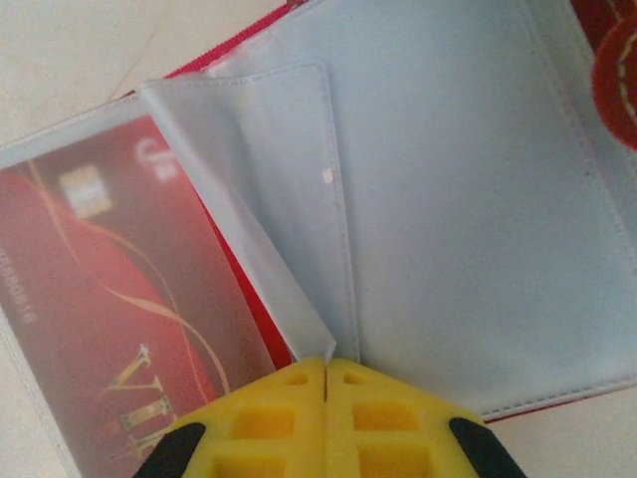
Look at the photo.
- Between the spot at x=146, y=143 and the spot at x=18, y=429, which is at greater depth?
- The spot at x=18, y=429.
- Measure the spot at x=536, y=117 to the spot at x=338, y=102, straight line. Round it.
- Approx. 4 cm.
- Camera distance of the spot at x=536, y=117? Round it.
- Approx. 8 cm.
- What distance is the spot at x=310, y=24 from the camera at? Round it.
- Approx. 9 cm.
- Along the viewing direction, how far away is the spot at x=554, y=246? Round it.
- Approx. 8 cm.
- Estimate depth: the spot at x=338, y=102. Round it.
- Approx. 9 cm.
